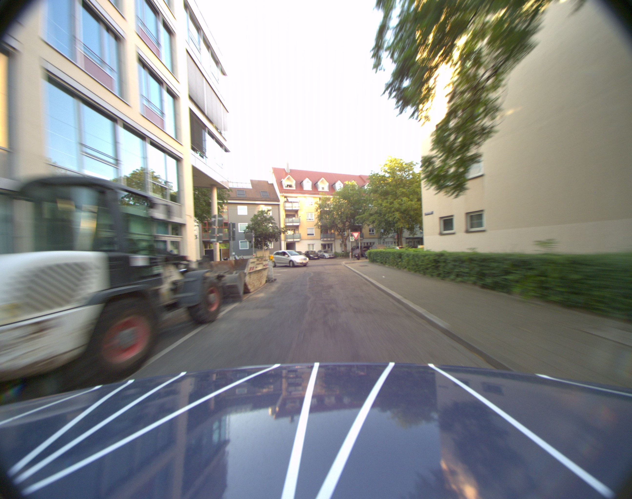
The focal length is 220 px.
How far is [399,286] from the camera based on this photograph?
8.97 metres

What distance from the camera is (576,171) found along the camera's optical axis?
8030 millimetres

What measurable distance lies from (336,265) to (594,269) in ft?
62.1

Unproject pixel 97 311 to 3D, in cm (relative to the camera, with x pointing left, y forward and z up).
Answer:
(250, 253, -68)

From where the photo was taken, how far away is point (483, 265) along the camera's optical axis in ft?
21.4

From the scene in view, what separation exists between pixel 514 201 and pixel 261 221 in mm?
28937

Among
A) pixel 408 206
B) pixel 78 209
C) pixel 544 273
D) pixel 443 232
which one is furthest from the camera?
pixel 408 206

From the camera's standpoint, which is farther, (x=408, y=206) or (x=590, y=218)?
(x=408, y=206)

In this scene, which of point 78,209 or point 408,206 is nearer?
point 78,209

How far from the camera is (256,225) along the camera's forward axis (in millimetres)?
32064

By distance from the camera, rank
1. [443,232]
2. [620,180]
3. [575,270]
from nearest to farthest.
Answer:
[575,270], [620,180], [443,232]

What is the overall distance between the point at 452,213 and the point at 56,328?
14.9 m

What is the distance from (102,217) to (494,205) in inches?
540

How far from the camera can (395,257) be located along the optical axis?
1406 cm

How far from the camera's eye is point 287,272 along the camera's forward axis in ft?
53.1

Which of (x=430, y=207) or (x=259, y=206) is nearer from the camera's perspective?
(x=430, y=207)

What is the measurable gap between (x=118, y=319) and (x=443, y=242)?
1449 cm

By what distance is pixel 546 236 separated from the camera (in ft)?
29.1

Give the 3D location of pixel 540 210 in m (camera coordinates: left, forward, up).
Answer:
(-9.06, 9.00, 1.70)

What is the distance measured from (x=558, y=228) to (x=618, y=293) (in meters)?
6.93

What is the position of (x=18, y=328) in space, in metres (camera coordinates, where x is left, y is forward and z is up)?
(2.67, 1.99, -0.69)

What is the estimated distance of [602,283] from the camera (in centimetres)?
371

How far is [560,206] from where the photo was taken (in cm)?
844
